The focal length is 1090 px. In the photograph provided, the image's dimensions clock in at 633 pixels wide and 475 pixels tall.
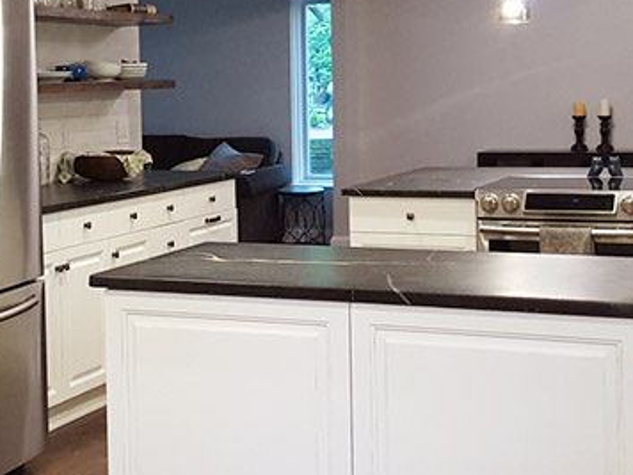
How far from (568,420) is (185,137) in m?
7.71

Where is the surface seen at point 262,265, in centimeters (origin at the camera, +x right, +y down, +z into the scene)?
(-12, 6, 258)

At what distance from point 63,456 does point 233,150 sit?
17.5 ft

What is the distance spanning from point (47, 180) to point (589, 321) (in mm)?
3463

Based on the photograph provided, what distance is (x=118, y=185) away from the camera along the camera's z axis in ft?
16.0

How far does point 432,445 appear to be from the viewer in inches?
89.1

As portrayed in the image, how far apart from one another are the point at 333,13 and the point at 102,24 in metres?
3.35

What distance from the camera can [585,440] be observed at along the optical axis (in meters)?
2.12

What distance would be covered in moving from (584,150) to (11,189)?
190 inches

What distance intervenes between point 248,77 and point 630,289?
24.9 ft

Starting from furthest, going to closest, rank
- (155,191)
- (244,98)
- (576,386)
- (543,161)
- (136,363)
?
(244,98)
(543,161)
(155,191)
(136,363)
(576,386)

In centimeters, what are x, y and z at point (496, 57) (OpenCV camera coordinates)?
(132, -131, 784)

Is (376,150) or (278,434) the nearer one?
(278,434)

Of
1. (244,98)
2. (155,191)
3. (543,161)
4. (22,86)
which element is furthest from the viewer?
(244,98)

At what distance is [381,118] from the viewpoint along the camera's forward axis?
828 centimetres

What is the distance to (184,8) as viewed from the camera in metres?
9.62

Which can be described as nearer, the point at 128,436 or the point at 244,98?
the point at 128,436

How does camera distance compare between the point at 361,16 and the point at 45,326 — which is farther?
the point at 361,16

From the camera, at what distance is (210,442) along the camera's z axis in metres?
2.47

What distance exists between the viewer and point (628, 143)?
7503mm

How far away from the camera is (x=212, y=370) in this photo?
8.01 ft

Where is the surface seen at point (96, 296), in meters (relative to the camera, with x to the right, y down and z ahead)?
(-0.88, 0.23, 4.52)

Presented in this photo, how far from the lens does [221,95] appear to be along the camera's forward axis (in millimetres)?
9605
